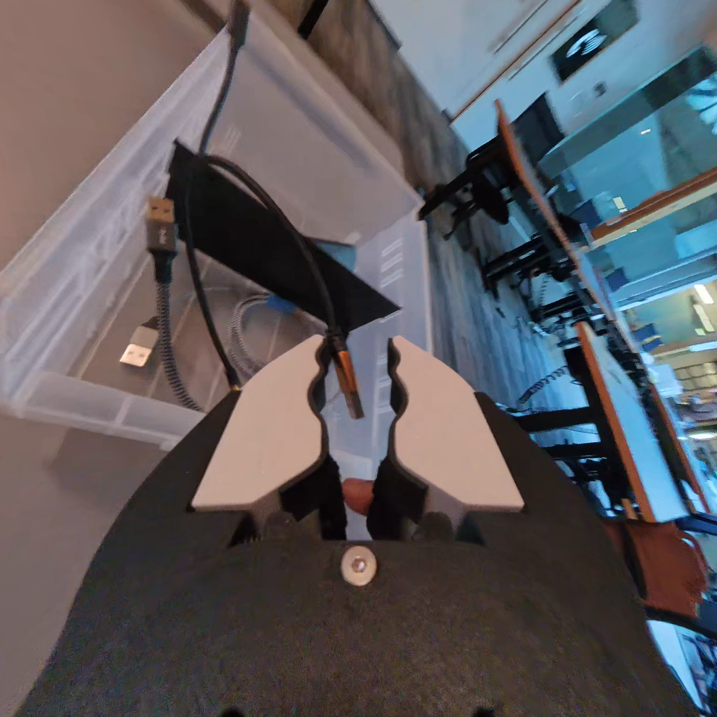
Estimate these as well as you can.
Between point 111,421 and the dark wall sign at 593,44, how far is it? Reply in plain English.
It comes to 5.70 meters.
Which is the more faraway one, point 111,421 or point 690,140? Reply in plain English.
It would be point 690,140.
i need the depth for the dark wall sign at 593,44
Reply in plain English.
Estimated at 3.47 meters.
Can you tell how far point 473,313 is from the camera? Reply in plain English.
Around 2.52 meters.
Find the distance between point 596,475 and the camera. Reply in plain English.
Around 2.42 meters.
